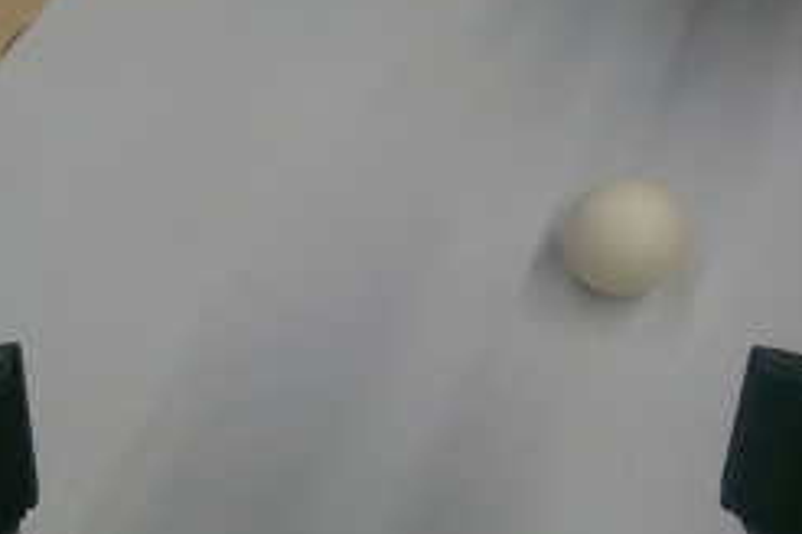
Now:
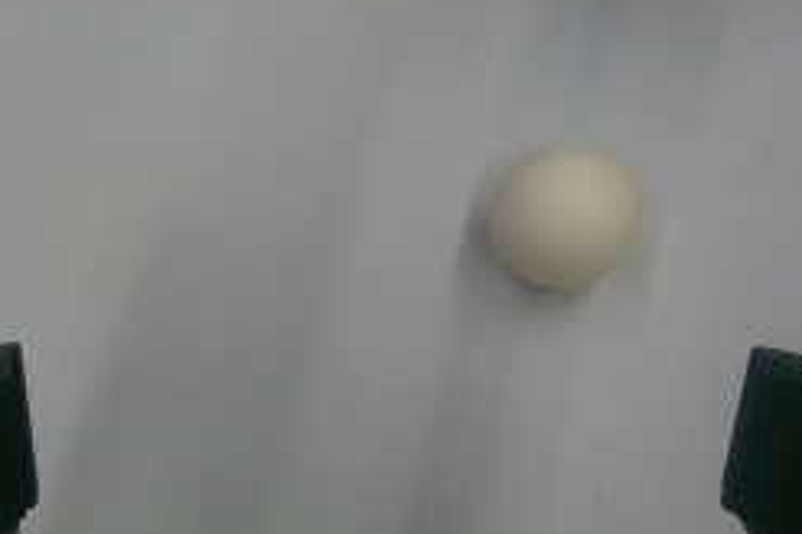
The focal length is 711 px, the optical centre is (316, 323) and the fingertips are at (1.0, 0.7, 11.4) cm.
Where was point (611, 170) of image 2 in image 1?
[666, 202]
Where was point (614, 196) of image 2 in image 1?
[667, 222]
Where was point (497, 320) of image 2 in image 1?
[556, 325]
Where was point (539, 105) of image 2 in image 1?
[612, 160]
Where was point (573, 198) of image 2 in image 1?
[631, 218]
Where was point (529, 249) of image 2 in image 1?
[592, 257]
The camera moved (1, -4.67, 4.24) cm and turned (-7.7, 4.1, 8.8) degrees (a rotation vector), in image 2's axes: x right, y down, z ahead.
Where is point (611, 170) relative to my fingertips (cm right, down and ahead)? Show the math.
In image 1: (666, 202)
Lens distortion: small
Without the rotation = (666, 202) rotated by (7.7, -4.1, -8.8) degrees = (587, 57)
Parallax in y = 57 - 170 = -113 px
Pixels from centre = 57 - 323 = -266 px
Depth = (focal length · move down - pixels from centre · move ahead) / parallax = (711 · (-4.67) - (-266) · 4.24) / (-113) = (-3320.37 - (-1127.84)) / (-113) = -2192.53 / (-113) = 19.4 cm
Right of the camera = (x - centre x) · depth / focal length = (611 - 316) · 19.4 / 711 = 8.0 cm
Down from the camera = (y - centre y) · depth / focal length = (170 - 323) · 19.4 / 711 = -4.2 cm
From the fingertips = (right, down, depth) - fingertips = (8.0, -4.2, 19.4) - (1.0, 0.7, 11.4) = (7.0, -4.9, 8.0) cm
Would the fingertips close on that exact spot? no
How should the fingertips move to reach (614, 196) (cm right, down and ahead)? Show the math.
In image 1: (667, 222)
Lens distortion: small
Without the rotation = (667, 222) rotated by (7.7, -4.1, -8.8) degrees = (590, 78)
Parallax in y = 78 - 196 = -118 px
Pixels from centre = 78 - 323 = -245 px
Depth = (focal length · move down - pixels from centre · move ahead) / parallax = (711 · (-4.67) - (-245) · 4.24) / (-118) = (-3320.37 - (-1038.8)) / (-118) = -2281.57 / (-118) = 19.3 cm
Right of the camera = (x - centre x) · depth / focal length = (614 - 316) · 19.3 / 711 = 8.1 cm
Down from the camera = (y - centre y) · depth / focal length = (196 - 323) · 19.3 / 711 = -3.4 cm
From the fingertips = (right, down, depth) - fingertips = (8.1, -3.4, 19.3) - (1.0, 0.7, 11.4) = (7.1, -4.1, 7.9) cm
Would the fingertips close on that exact spot? no
